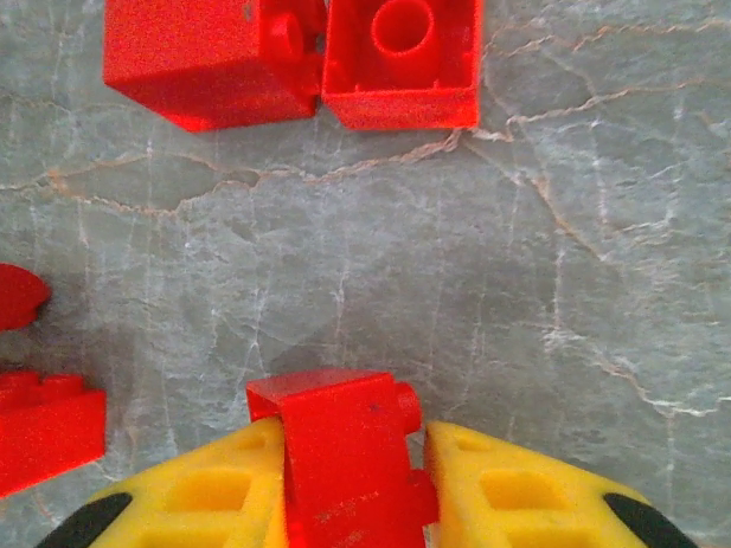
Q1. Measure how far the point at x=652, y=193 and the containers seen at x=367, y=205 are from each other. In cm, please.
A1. No containers in view, so I can't say.

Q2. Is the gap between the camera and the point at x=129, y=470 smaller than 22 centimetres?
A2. Yes.

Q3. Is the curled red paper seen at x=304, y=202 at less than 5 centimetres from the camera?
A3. I can't see the curled red paper here.

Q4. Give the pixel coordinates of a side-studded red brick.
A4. x=348, y=459

